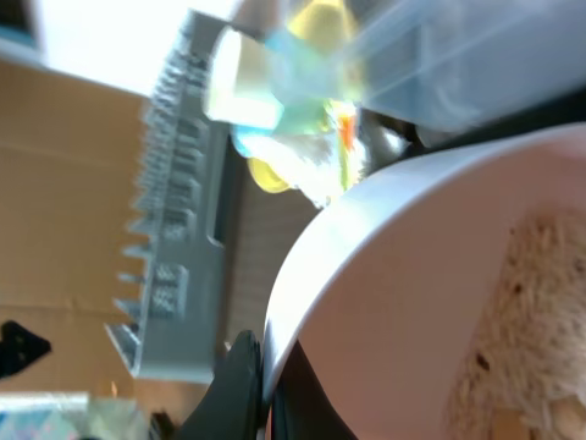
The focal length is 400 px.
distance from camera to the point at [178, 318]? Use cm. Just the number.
46.1

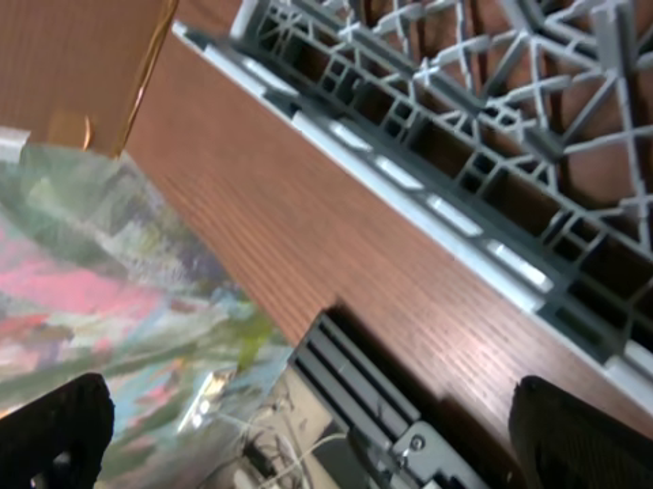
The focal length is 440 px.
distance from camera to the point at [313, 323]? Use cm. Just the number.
35.1

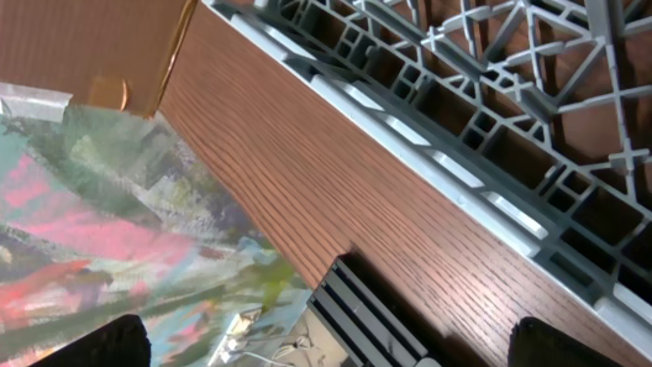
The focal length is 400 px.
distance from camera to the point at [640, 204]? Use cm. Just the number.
21.8

